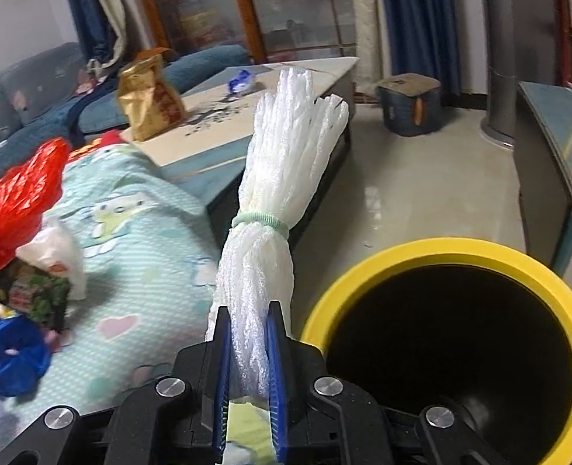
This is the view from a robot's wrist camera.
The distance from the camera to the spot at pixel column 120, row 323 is 10.0 inches.
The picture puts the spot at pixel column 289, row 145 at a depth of 5.5 inches.
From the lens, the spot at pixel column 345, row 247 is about 44.3 inches away.
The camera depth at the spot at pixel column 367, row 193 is 52.9 inches.
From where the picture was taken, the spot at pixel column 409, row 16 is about 59.8 inches away.
